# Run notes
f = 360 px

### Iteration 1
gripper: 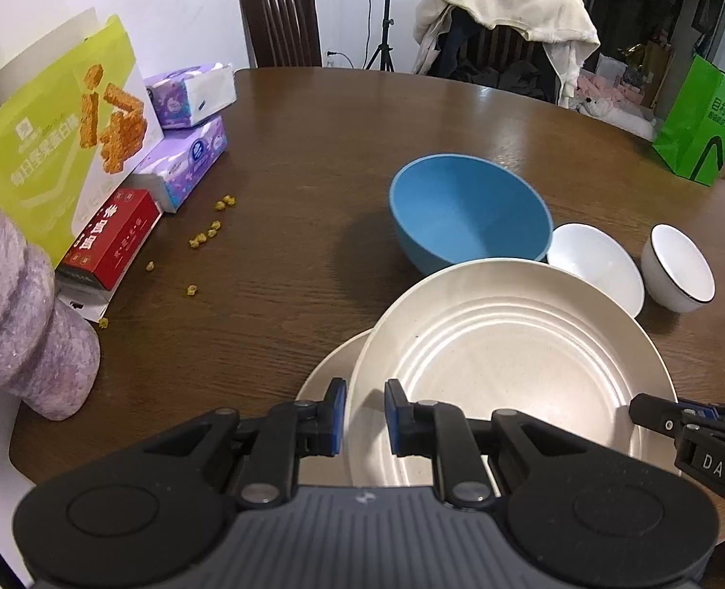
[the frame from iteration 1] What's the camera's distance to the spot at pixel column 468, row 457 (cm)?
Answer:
7.1

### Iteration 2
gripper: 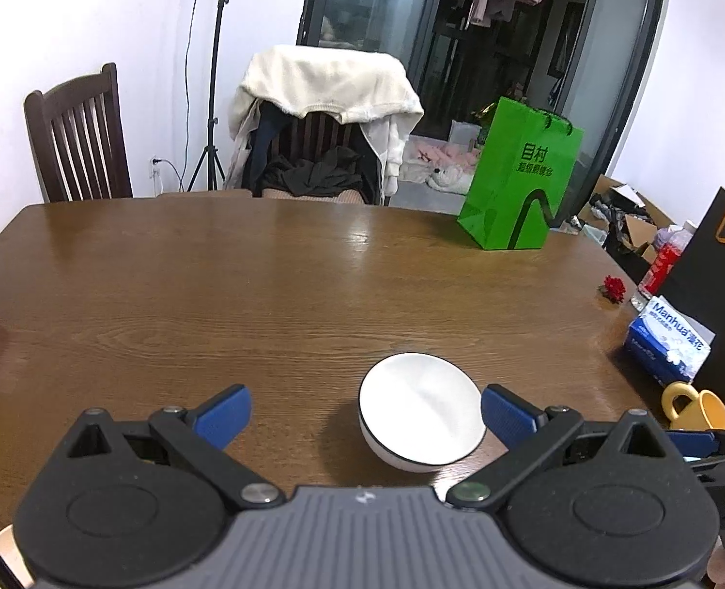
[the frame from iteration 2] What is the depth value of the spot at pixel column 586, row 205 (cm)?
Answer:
229.3
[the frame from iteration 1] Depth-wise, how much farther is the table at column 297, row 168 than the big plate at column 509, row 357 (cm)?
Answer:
23.6
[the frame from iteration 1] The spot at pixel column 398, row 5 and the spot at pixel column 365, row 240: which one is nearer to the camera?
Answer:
spot at pixel column 365, row 240
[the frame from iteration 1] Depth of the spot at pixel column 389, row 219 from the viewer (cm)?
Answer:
37.7
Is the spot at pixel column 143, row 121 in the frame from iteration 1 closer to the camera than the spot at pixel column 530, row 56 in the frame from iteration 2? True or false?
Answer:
True
